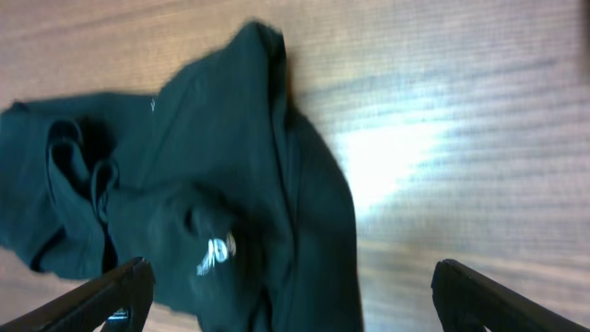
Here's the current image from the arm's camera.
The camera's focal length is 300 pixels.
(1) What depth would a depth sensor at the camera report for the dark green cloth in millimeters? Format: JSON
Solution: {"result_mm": 195}
